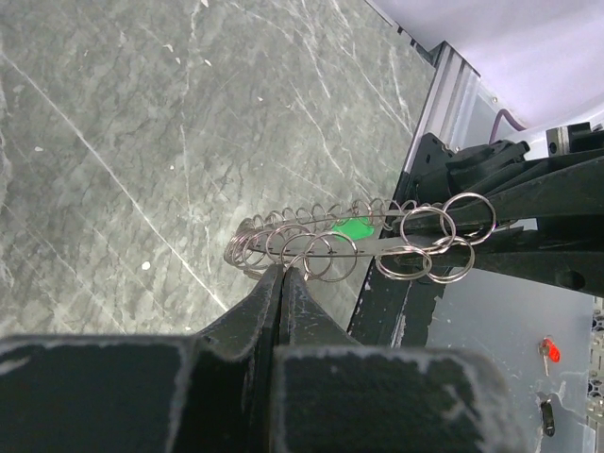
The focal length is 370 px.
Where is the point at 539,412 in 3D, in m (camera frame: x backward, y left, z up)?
(-0.555, -0.362, -0.279)

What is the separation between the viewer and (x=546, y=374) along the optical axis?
58.2 cm

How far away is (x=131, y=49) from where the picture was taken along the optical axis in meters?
0.362

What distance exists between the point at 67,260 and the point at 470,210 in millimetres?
305

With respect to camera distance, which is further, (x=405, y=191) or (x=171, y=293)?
(x=405, y=191)

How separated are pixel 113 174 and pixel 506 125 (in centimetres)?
64.2

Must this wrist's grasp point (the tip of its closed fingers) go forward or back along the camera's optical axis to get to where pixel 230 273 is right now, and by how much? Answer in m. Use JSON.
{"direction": "forward", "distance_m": 0.218}

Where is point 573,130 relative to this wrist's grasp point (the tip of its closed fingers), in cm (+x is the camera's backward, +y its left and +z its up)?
(-3.1, -13.3, 6.7)

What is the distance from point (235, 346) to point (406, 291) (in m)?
0.427

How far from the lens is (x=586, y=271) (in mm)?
137

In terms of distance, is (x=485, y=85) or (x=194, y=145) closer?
(x=194, y=145)

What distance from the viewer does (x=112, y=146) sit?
33.7 centimetres

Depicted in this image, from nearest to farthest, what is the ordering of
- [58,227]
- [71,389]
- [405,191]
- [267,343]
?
[71,389] < [267,343] < [58,227] < [405,191]

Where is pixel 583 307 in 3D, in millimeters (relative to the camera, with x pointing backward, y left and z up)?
(-675, -522, -145)

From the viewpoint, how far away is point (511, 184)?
0.556ft

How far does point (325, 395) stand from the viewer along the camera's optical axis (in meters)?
0.031

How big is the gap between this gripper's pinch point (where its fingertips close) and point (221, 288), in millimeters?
229

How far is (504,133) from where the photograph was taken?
25.53 inches

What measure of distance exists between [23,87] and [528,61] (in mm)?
686

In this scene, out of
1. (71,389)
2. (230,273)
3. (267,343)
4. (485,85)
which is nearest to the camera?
(71,389)

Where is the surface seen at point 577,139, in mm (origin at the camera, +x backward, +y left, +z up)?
(-176, -133, 43)

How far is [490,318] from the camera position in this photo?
1.771 feet

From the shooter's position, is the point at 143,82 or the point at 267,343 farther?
the point at 143,82

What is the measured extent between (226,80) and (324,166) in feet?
0.481

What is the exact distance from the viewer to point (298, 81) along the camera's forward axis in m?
0.454

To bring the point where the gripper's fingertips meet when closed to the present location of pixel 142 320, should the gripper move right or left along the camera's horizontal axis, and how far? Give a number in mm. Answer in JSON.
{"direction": "left", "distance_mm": 140}

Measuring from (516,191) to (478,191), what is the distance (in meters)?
0.047
